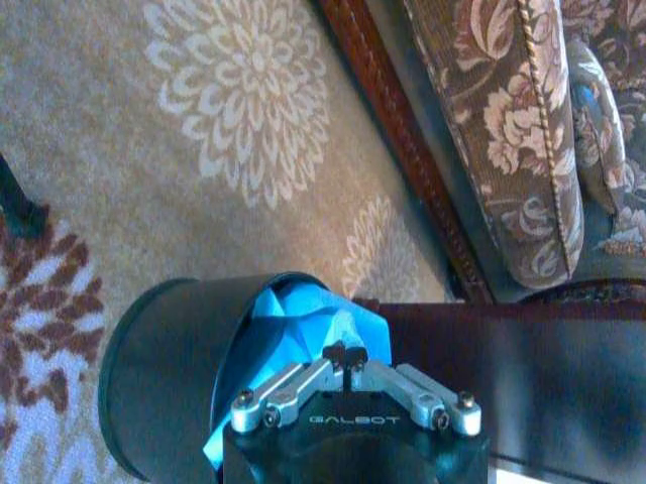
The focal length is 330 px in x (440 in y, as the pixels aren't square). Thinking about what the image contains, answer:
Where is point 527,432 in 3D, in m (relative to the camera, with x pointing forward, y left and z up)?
(0.548, -0.335, -0.235)

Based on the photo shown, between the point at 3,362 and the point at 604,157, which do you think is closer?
the point at 3,362

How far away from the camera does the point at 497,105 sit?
2.165 feet

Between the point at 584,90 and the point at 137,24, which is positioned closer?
the point at 137,24

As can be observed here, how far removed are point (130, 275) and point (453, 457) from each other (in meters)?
0.480

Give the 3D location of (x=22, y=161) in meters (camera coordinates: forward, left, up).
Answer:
(0.385, 0.360, 0.074)

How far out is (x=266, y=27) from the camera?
675 mm

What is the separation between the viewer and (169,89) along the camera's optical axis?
1.699 feet

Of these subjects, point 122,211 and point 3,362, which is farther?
point 122,211

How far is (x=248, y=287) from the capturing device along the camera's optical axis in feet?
1.109

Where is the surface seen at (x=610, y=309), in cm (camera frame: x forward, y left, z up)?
(55.1, -47.6, -8.1)

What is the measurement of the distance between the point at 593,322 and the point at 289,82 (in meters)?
0.664

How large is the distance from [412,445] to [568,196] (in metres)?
0.929

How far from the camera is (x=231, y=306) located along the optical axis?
32.7cm

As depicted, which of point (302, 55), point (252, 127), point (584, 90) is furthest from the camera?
point (584, 90)

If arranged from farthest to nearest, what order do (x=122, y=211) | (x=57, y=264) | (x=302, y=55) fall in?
(x=302, y=55) > (x=122, y=211) > (x=57, y=264)

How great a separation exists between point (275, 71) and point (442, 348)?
556 mm

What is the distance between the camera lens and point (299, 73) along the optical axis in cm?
74.1

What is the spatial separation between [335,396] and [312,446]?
1.22 inches

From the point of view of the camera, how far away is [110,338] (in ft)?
1.441

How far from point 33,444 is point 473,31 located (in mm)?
782

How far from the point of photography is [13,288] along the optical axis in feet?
1.222

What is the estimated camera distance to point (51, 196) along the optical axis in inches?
15.88
